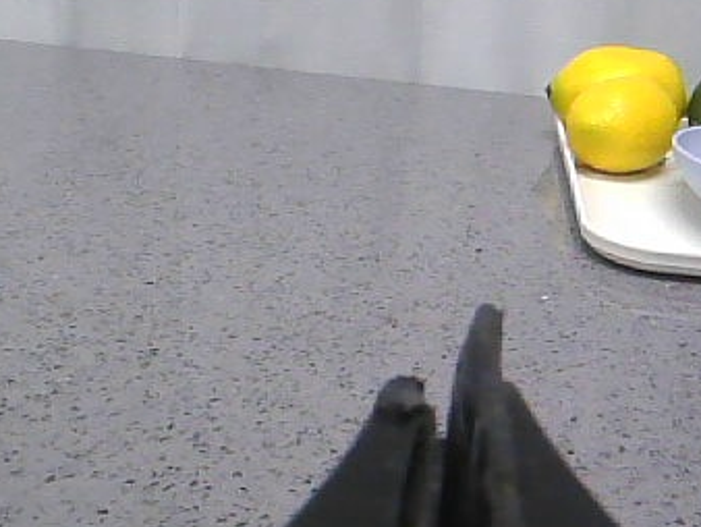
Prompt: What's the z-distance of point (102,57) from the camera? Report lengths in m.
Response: Approximately 0.780 metres.

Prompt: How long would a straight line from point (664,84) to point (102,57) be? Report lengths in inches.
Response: Straight line: 16.4 inches.

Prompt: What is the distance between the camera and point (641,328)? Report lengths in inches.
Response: Somewhere near 15.5 inches.

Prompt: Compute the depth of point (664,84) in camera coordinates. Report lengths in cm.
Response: Around 60.3 centimetres.

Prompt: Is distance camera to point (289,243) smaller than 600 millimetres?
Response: Yes.

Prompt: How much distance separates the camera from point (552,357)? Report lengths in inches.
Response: Maybe 14.4 inches.

